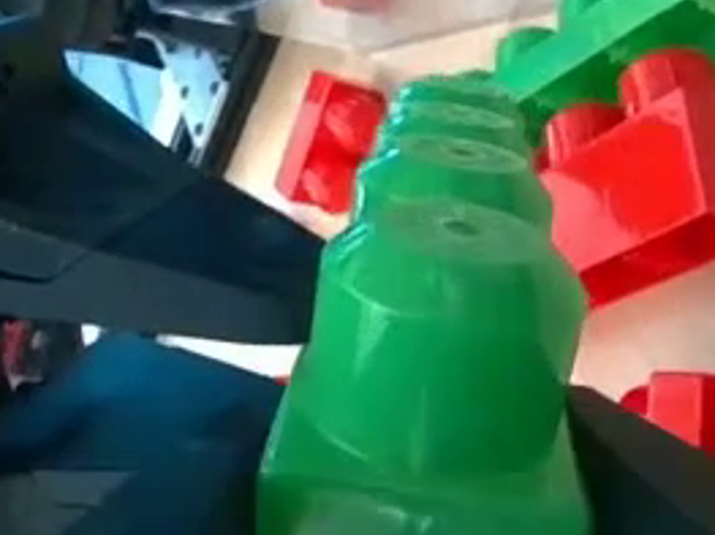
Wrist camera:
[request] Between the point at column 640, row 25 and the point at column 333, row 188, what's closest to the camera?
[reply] point at column 640, row 25
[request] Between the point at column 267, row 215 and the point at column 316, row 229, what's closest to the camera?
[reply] point at column 267, row 215
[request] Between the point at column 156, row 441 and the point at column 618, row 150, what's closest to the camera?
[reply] point at column 156, row 441
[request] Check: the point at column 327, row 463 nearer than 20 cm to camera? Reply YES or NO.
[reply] YES
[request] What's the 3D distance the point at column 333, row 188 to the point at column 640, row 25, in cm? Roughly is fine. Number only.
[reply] 20
